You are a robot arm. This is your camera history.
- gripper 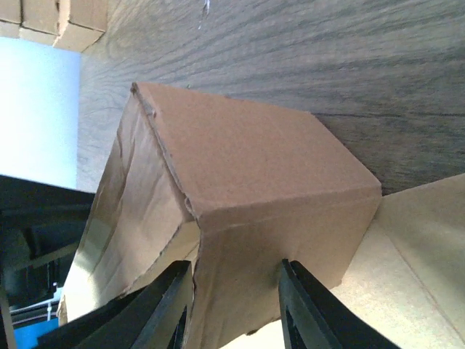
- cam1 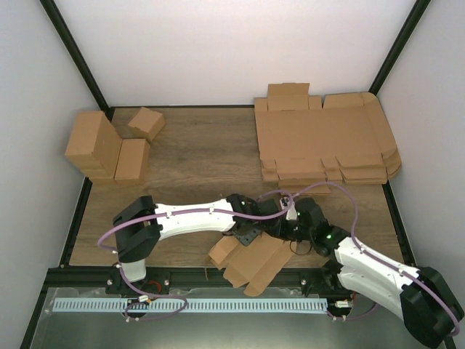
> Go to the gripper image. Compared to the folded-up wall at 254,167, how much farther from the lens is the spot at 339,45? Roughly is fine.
2 inches
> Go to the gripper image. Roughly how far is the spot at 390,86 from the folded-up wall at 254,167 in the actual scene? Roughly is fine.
3 inches
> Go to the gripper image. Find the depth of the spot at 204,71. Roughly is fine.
9 inches
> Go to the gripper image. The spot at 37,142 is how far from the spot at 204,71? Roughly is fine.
23 inches
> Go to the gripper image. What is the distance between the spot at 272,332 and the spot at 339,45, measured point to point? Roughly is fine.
6 inches
